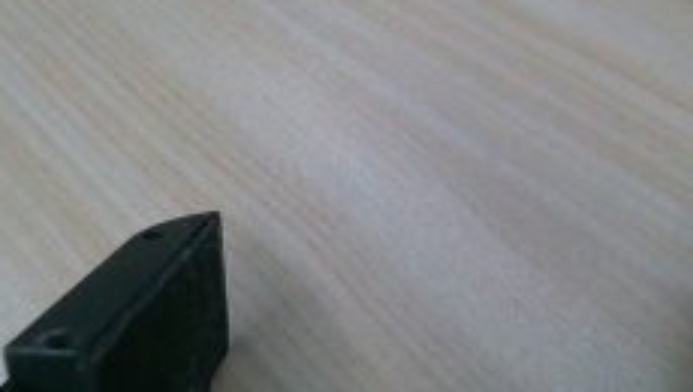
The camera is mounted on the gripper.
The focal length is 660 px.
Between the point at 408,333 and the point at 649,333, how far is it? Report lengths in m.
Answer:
0.039 meters
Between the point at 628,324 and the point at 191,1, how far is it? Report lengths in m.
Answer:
0.109 meters
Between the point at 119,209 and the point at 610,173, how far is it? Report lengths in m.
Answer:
0.088 meters
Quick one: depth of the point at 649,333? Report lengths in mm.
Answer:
100 millimeters
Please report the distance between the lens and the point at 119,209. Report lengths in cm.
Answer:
12.0 centimeters
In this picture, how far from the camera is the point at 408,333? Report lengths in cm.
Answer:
10.4 centimeters
